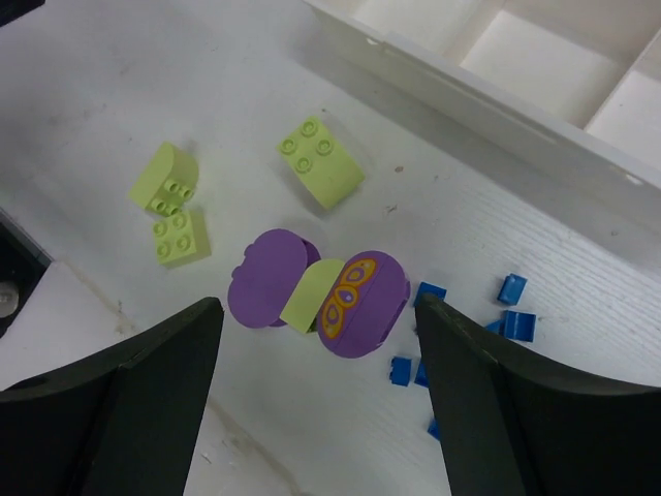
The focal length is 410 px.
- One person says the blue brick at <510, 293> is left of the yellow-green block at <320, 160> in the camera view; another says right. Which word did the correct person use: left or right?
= right
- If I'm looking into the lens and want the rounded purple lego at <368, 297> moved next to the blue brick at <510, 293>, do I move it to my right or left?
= left
